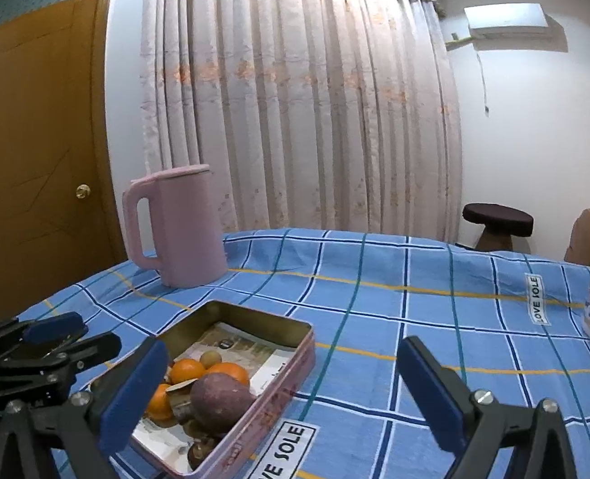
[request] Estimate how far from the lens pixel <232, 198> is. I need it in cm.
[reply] 114.5 centimeters.
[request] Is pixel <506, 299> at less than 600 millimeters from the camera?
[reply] Yes.
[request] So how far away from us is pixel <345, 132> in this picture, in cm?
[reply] 140.1 centimeters.
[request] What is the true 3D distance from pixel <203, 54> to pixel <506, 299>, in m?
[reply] 1.263 meters.
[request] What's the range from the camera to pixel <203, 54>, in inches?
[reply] 36.6 inches.
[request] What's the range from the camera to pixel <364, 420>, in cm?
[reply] 19.9 centimeters.
